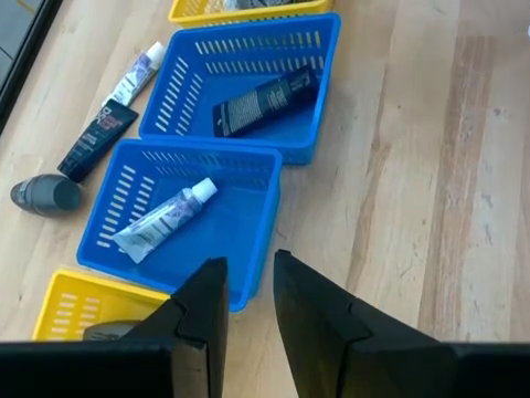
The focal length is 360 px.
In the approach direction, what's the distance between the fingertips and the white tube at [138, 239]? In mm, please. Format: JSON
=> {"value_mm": 188}
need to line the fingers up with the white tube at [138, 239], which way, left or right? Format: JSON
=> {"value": "left"}
